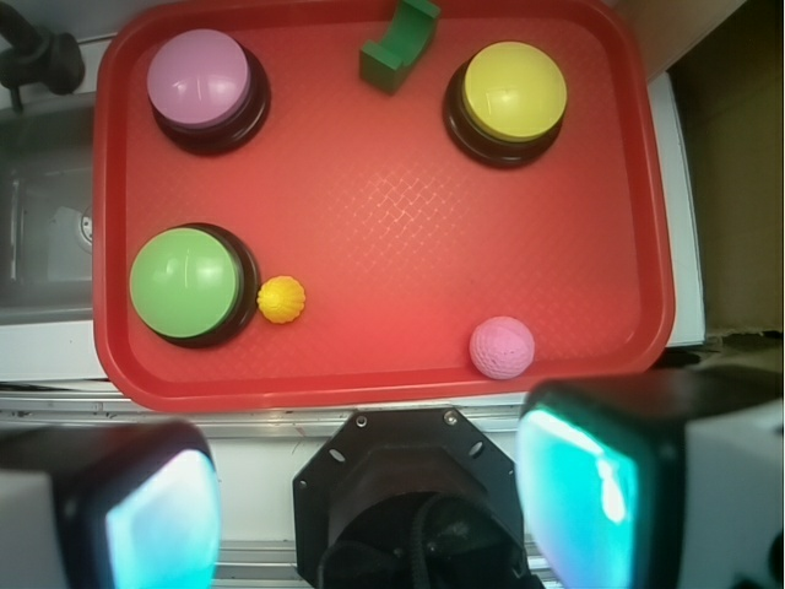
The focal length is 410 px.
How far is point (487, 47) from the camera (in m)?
0.274
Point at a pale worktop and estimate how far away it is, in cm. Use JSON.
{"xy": [264, 493], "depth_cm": 28.8}
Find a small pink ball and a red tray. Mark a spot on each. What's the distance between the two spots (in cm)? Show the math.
Small pink ball: at (502, 346), depth ≈ 26.2 cm
Red tray: at (367, 209), depth ≈ 29.4 cm
Difference in the image plane ≈ 13.0 cm
Depth difference = 29.4 - 26.2 = 3.2 cm
Total distance = √(difference in the image plane² + depth difference²) = √(13.0² + 3.2²) = 13.4 cm
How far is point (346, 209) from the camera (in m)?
0.294
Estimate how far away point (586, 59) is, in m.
0.302
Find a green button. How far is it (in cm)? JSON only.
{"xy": [187, 281], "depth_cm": 25.4}
